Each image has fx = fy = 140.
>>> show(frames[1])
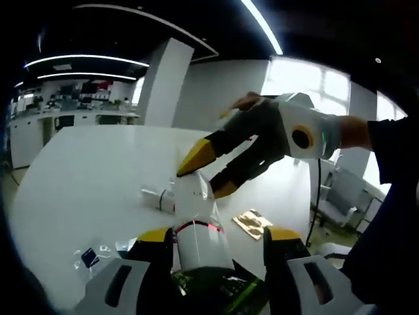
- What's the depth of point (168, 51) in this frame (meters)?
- Approximately 1.97 meters.
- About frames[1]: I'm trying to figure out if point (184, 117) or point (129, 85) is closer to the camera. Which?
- Point (184, 117) is the nearer one.
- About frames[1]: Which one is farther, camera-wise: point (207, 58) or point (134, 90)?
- Point (134, 90), it's more distant.
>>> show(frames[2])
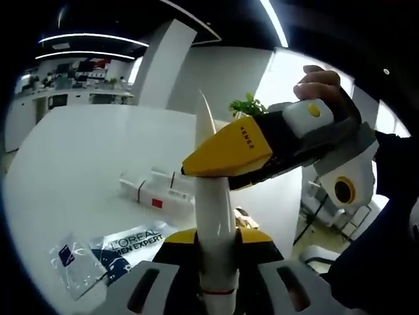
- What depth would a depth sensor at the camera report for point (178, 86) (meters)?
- Roughly 3.13 meters from the viewpoint.
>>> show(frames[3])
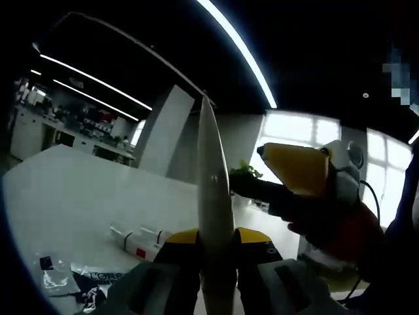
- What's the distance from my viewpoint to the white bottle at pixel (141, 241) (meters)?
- Depth: 0.16 meters.
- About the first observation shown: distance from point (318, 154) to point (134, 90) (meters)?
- The distance is about 5.89 meters.
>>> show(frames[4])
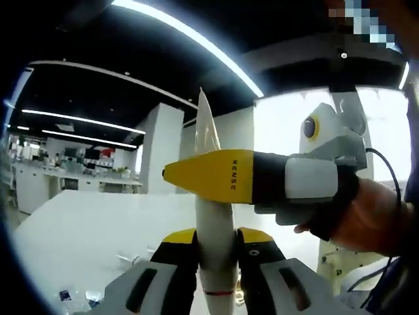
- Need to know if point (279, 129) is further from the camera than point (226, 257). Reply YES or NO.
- YES
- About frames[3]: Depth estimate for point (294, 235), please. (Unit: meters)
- I'd say 0.53 meters.
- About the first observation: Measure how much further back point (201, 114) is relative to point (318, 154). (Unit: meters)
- By about 2.98 meters.
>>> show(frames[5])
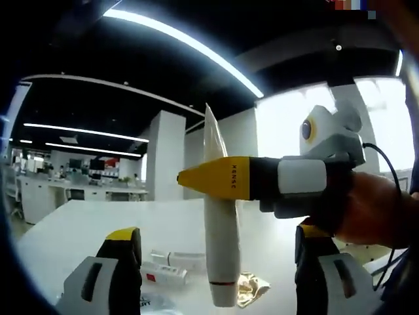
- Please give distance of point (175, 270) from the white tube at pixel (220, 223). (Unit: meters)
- They're about 0.14 meters apart.
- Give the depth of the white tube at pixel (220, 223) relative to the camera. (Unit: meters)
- The depth is 0.09 meters.
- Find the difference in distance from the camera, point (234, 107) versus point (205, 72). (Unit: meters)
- Roughly 1.05 meters farther from the camera.
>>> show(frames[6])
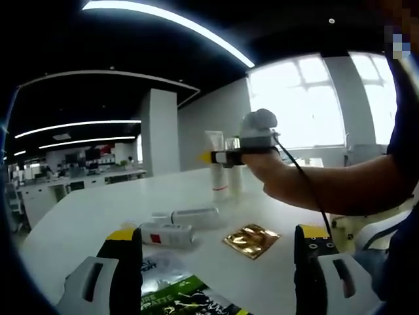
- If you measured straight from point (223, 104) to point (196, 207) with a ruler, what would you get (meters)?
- Approximately 2.95 meters.
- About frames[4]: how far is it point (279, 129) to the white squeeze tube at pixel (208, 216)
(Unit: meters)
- Around 2.67 meters.
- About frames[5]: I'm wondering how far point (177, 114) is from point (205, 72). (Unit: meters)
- Somewhere around 1.40 meters.
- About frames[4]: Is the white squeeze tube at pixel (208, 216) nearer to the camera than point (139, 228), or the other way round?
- The white squeeze tube at pixel (208, 216) is in front.
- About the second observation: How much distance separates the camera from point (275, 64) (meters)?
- 1.96 meters from the camera.
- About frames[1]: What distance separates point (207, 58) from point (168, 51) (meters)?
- Somewhere around 1.24 meters.
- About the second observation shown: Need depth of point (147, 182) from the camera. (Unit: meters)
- It's about 0.18 meters away.
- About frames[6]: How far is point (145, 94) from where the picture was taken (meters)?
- The depth is 2.69 meters.
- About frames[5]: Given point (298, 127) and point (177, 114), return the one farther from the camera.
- Point (177, 114) is further away.
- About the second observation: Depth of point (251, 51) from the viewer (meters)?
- Looks like 2.08 meters.
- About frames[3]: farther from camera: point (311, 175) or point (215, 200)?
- Point (215, 200).
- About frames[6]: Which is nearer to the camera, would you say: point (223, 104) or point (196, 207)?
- The closer one is point (196, 207).
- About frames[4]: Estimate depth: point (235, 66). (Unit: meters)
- Roughly 1.65 meters from the viewpoint.
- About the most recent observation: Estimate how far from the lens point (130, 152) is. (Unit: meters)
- About 4.68 meters from the camera.
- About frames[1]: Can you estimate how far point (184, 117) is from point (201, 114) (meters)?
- I'd say 0.59 meters.
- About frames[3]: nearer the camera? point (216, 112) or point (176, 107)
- Pretty sure it's point (176, 107).
